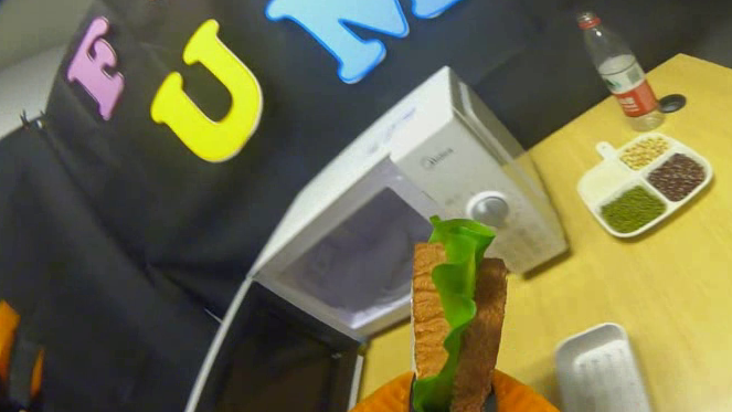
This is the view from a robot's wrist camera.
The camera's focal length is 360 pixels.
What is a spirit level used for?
It is used to check whether a surface is perfectly horizontal or vertical.
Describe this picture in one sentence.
A gripper holds a toy-like sandwich in front of an open white microwave on a light wooden table, with a bottle and trays nearby and colourful letters on a black backdrop.
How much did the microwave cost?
Can't tell from the photo.
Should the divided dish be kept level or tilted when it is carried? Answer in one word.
Level
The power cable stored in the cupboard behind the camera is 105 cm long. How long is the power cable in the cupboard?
The power cable is 105 cm long.
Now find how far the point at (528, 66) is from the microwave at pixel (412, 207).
Just about 0.413 metres.
